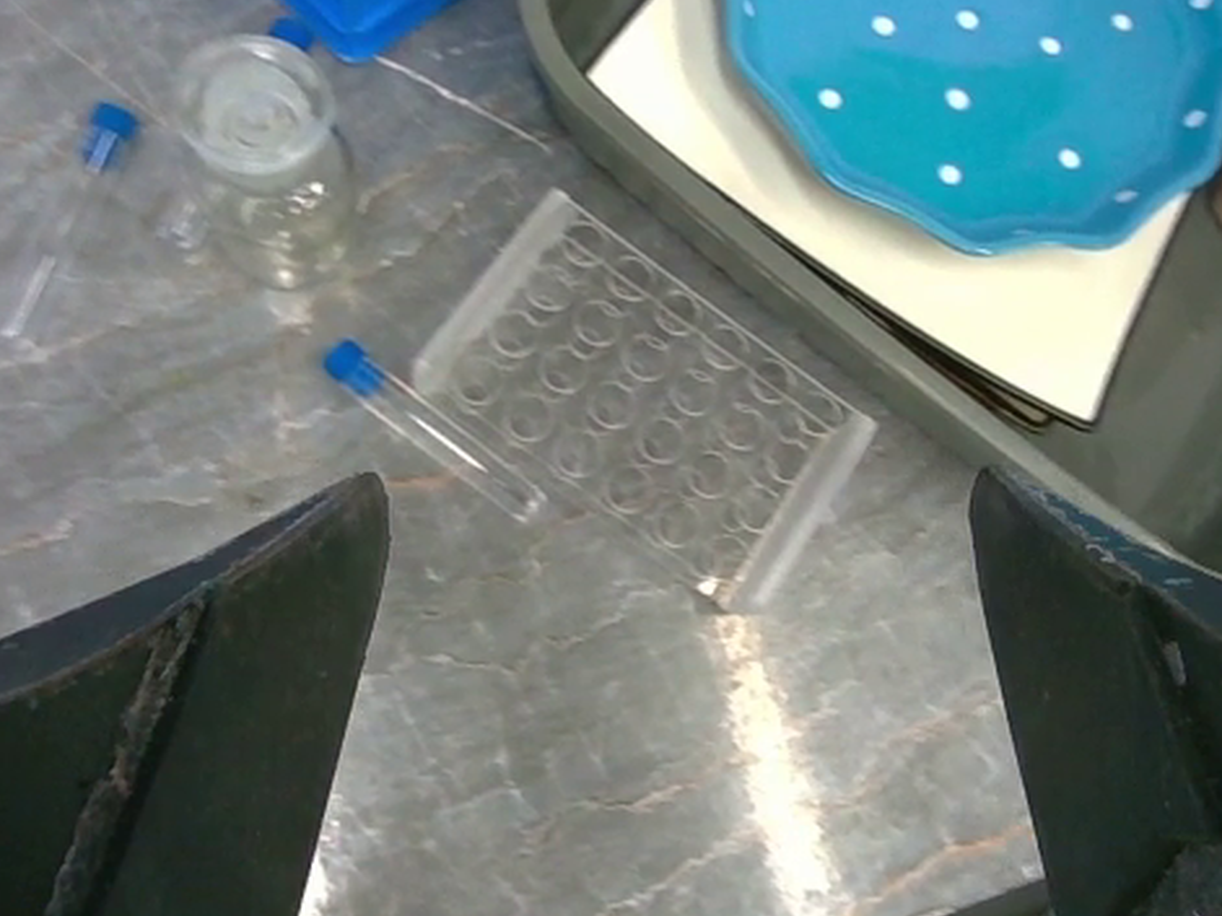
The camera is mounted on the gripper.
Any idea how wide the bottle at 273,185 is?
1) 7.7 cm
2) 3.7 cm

2) 3.7 cm

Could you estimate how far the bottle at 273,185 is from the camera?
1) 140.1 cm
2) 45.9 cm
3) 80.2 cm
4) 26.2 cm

4) 26.2 cm

